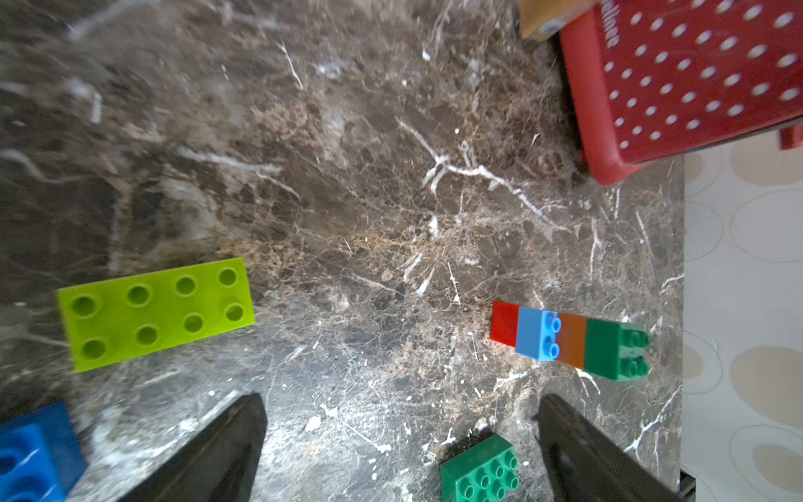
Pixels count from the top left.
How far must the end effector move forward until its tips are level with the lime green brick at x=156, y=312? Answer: 3.4 centimeters
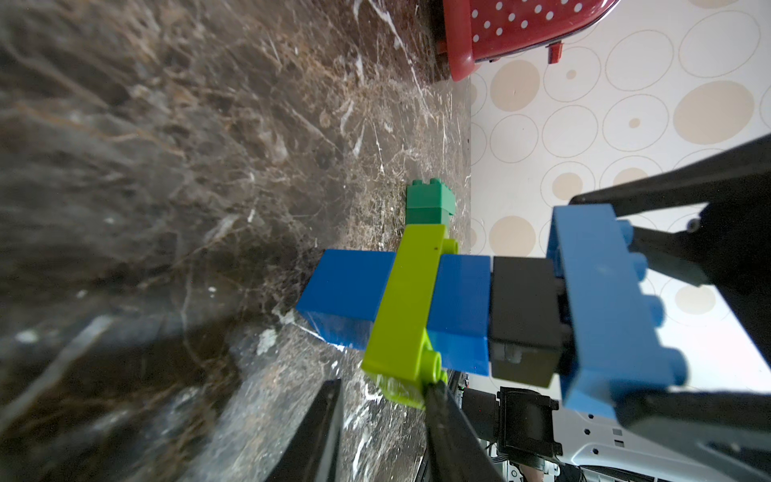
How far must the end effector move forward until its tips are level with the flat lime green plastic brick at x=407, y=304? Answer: 1.6 centimeters
